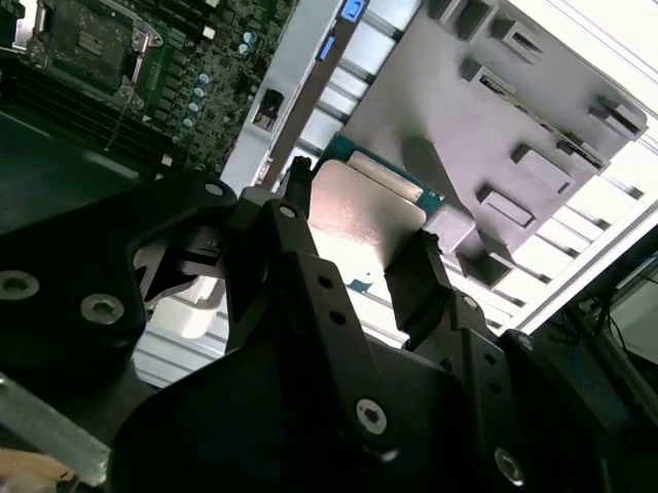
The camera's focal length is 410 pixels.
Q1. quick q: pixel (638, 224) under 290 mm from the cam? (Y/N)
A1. N

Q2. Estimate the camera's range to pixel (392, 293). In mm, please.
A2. 148 mm

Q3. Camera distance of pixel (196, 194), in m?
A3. 0.100 m

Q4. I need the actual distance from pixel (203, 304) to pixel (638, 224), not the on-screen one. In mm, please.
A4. 419 mm

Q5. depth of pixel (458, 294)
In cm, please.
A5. 12.1 cm

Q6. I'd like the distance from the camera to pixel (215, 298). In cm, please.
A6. 27.8 cm

